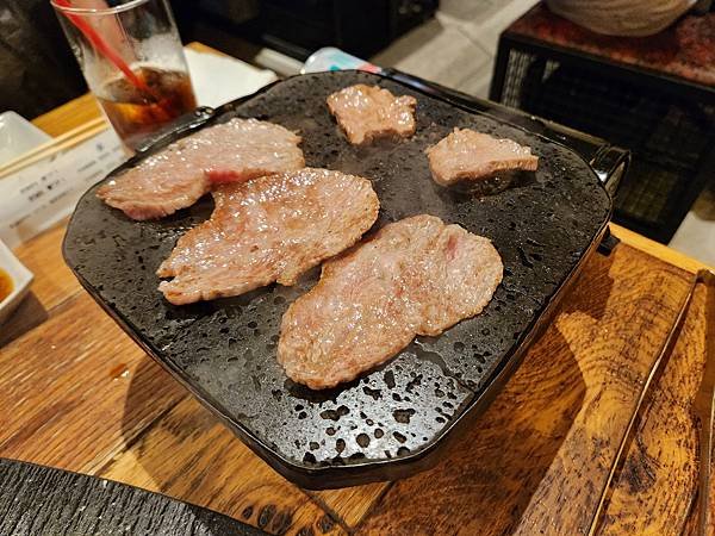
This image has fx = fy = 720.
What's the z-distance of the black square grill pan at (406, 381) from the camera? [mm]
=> 294 mm
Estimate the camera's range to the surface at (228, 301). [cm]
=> 32.3 cm
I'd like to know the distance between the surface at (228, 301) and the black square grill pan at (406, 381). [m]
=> 0.089 m
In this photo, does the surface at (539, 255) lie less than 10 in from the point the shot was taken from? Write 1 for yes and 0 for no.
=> 0
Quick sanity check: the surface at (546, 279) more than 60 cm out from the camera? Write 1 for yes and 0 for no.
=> 0
